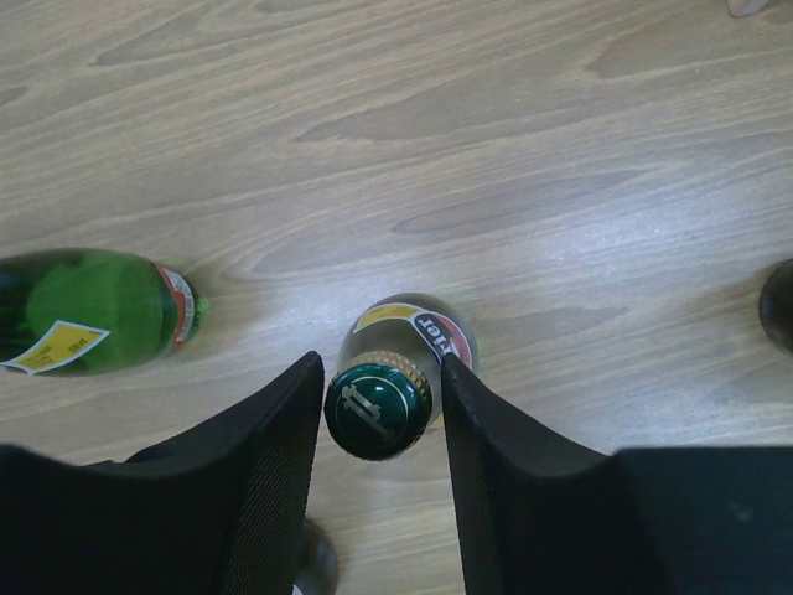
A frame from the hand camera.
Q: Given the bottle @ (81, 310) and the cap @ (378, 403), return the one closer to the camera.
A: the cap
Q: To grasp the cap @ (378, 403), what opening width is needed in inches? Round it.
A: approximately 1in
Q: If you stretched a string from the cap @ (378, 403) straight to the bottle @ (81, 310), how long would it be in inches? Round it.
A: approximately 7in
